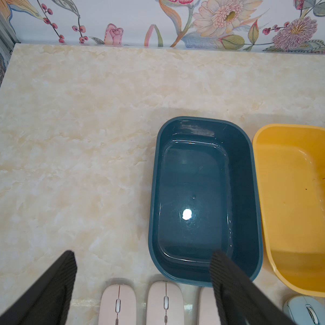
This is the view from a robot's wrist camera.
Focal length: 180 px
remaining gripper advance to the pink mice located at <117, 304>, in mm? 89
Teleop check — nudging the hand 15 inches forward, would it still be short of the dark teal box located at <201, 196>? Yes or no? no
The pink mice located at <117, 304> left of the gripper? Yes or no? yes
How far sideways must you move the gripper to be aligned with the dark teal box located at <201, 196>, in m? right: 0.11
